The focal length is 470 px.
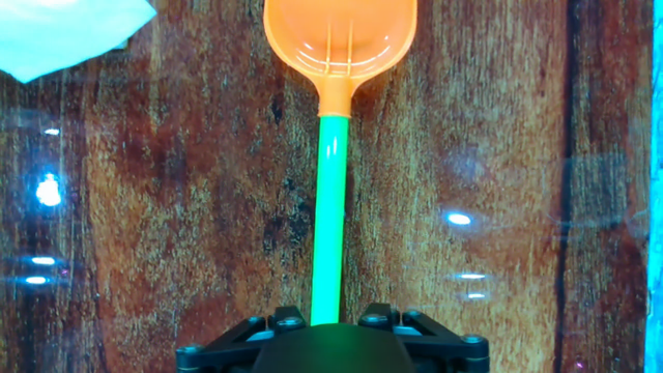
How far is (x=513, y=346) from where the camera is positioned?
33.9 cm

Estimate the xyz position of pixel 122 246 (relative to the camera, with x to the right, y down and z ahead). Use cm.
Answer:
(-15.7, 3.9, 34.6)

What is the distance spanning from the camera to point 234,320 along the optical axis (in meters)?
0.34

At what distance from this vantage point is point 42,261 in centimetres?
34.9

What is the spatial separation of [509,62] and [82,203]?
12.96 inches

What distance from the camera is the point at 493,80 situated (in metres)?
0.34

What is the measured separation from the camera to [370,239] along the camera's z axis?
1.123ft

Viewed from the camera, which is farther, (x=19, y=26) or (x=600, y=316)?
(x=600, y=316)

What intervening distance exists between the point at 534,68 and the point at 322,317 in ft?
0.76

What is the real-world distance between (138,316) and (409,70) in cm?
26.8

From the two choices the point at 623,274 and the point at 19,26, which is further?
the point at 623,274

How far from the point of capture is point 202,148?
0.35 m

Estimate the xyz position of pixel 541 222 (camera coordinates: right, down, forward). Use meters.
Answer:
(0.149, 0.021, 0.340)

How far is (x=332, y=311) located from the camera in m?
0.32

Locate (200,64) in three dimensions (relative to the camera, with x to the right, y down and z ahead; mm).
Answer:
(-99, -94, 345)

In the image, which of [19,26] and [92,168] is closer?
[19,26]

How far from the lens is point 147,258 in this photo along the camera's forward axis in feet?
1.14

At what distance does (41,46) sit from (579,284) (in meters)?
0.40

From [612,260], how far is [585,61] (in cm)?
14.4

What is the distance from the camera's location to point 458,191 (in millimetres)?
341

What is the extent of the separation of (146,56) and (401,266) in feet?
0.80
